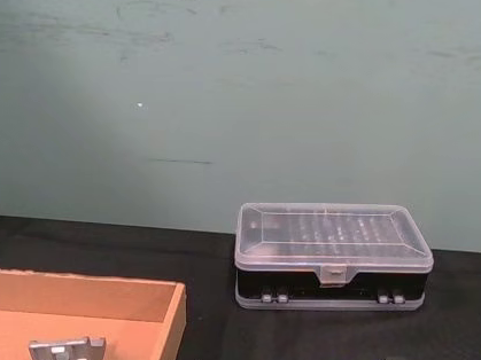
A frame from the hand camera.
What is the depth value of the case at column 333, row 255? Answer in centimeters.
35.6

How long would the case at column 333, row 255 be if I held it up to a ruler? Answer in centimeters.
15.6

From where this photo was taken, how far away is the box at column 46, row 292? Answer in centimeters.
34.6

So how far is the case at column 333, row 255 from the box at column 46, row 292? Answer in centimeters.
22.4

